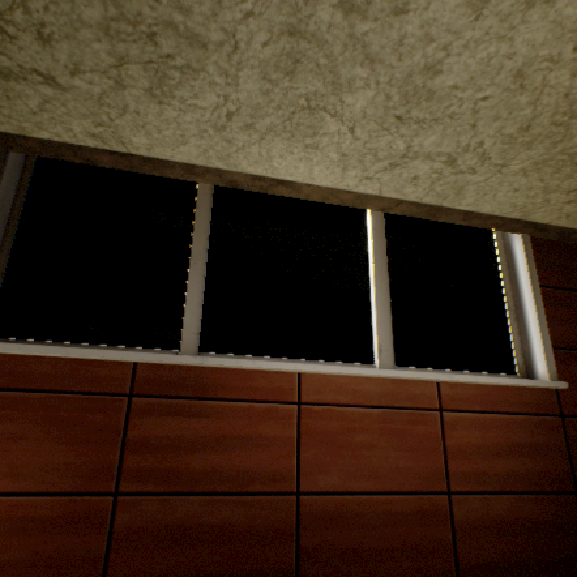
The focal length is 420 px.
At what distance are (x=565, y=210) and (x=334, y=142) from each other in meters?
1.97

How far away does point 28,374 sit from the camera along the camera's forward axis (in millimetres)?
2255

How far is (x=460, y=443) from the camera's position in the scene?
9.41 feet

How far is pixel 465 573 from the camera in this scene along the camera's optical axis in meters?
2.62

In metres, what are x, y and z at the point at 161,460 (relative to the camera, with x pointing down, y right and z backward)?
(0.94, -0.71, -2.32)

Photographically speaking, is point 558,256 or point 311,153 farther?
point 558,256

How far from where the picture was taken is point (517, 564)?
2.73m

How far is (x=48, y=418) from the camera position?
7.30ft

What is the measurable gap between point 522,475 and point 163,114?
324 cm

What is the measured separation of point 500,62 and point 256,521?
8.66 ft

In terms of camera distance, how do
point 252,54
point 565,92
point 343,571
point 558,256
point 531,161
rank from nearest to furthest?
point 252,54 < point 565,92 < point 343,571 < point 531,161 < point 558,256

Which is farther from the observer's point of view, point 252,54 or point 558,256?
point 558,256

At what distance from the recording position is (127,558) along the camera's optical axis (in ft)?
7.06

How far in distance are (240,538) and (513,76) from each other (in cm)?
274

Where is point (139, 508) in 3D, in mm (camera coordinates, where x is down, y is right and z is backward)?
(1156, -793, -2229)

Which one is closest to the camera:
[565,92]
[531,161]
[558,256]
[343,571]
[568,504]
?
[565,92]

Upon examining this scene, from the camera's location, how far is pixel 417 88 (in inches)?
80.8

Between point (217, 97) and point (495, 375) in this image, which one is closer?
point (217, 97)

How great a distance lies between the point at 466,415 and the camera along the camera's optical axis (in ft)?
9.65

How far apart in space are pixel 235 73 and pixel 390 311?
2.02 m

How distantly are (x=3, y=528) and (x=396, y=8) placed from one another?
117 inches

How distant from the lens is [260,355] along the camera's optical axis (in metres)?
2.83

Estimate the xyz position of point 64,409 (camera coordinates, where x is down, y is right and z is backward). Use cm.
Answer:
(65, -122, -226)
